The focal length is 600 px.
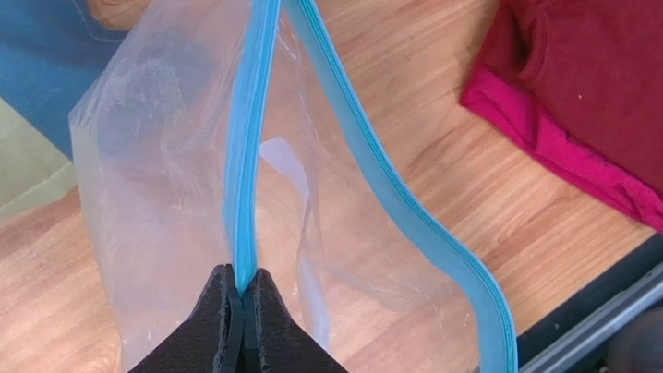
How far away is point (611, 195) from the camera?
1.574 ft

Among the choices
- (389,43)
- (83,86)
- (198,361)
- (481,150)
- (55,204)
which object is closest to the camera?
(198,361)

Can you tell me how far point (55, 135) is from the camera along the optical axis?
0.923 ft

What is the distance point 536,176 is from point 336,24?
0.627ft

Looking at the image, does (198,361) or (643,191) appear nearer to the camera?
(198,361)

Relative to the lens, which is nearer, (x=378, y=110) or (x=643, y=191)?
(x=378, y=110)

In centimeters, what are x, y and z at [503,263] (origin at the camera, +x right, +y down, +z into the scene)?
(12.7, 5.8, 47.0)

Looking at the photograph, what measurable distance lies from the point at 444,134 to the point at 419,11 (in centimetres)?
8.7

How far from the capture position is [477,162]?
45.4 centimetres

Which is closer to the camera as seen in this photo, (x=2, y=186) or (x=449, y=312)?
(x=2, y=186)

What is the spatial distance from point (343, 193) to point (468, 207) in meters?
0.116

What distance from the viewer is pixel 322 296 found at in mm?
395

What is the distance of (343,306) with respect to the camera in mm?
406

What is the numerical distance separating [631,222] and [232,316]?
18.73 inches

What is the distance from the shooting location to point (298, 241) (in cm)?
36.9

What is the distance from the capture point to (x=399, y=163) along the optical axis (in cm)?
43.2

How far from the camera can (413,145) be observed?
1.425 feet

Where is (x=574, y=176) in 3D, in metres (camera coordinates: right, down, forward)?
(0.177, -0.007, 0.471)

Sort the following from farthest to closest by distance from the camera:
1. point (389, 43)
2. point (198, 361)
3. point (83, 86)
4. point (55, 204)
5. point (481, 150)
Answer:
point (481, 150)
point (389, 43)
point (55, 204)
point (83, 86)
point (198, 361)

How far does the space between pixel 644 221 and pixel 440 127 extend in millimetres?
183

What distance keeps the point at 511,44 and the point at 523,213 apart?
12.7 cm

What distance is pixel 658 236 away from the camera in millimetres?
524

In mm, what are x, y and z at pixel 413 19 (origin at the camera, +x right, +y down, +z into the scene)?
(54, -114, 426)
